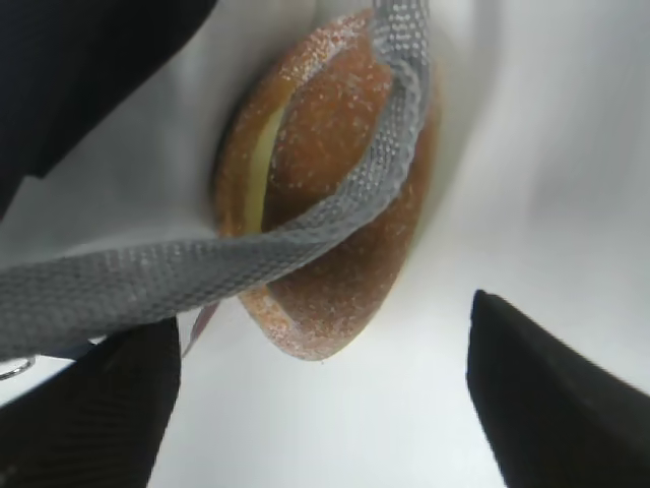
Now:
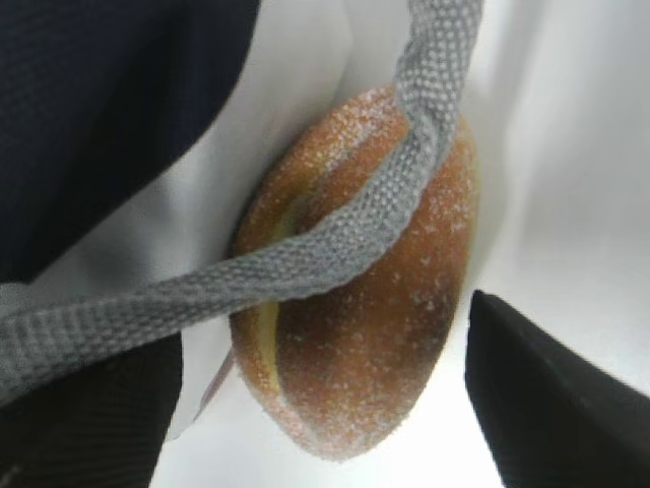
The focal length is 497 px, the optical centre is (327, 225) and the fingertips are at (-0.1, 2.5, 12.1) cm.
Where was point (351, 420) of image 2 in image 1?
[332, 303]
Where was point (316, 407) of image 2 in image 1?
[300, 294]
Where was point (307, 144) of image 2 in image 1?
[284, 62]
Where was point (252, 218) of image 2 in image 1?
[237, 127]
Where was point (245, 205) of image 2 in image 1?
[230, 116]
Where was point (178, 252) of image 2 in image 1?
[178, 150]
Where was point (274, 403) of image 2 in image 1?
[261, 303]
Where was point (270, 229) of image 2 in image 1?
[255, 136]
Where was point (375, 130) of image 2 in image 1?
[346, 45]
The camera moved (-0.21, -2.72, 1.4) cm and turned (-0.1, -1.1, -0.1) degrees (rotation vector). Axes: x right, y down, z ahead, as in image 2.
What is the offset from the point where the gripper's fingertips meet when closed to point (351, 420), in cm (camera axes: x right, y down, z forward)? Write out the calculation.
In image 1: (332, 303)
Lens distortion: small
Without the rotation = (332, 303) rotated by (0.1, 1.1, 0.1) degrees = (341, 302)
Parallax in y = 302 − 420 = -118 px
Pixels from centre = 302 − 225 = 77 px
Depth = (focal length × move down − pixels from centre × move ahead) / parallax = (497 × (-2.72) − 77 × 1.4) / (-118) = (-1351.84 − 107.8) / (-118) = -1459.64 / (-118) = 12.4 cm
Right of the camera = (x − centre x) × depth / focal length = (351 − 327) × 12.4 / 497 = 0.6 cm
Down from the camera = (y − centre y) × depth / focal length = (420 − 225) × 12.4 / 497 = 4.9 cm
Offset = (right, down, depth) − fingertips = (0.6, 4.9, 12.4) − (-0.1, 2.5, 12.1) = (0.7, 2.4, 0.3) cm
Would the fingertips close on that exact spot? no
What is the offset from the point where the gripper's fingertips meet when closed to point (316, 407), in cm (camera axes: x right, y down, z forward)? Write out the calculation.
In image 1: (300, 294)
Lens distortion: small
Without the rotation = (300, 294) rotated by (0.1, 1.1, 0.1) degrees = (309, 293)
Parallax in y = 293 − 407 = -114 px
Pixels from centre = 293 − 225 = 68 px
Depth = (focal length × move down − pixels from centre × move ahead) / parallax = (497 × (-2.72) − 68 × 1.4) / (-114) = (-1351.84 − 95.2) / (-114) = -1447.04 / (-114) = 12.7 cm
Right of the camera = (x − centre x) × depth / focal length = (316 − 327) × 12.7 / 497 = -0.3 cm
Down from the camera = (y − centre y) × depth / focal length = (407 − 225) × 12.7 / 497 = 4.7 cm
Offset = (right, down, depth) − fingertips = (-0.3, 4.7, 12.7) − (-0.1, 2.5, 12.1) = (-0.2, 2.2, 0.6) cm
Would the fingertips close on that exact spot? no
